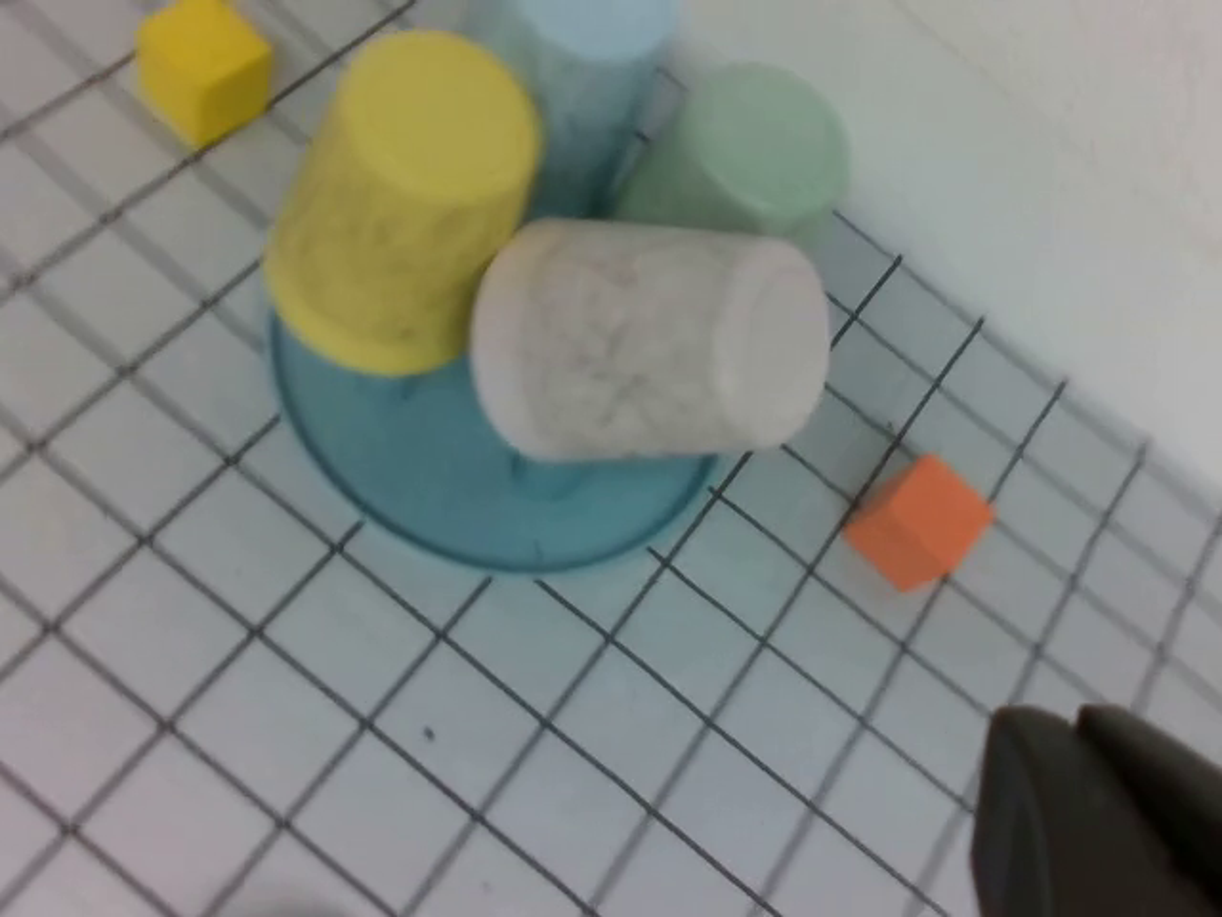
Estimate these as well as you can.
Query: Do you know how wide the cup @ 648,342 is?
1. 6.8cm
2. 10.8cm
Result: 1
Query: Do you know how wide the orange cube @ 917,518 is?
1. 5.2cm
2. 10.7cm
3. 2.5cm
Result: 1
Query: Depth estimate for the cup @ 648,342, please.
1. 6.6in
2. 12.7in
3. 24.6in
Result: 2
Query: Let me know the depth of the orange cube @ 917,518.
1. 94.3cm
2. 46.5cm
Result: 2
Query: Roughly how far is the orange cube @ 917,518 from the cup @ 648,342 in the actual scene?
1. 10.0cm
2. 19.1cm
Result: 2
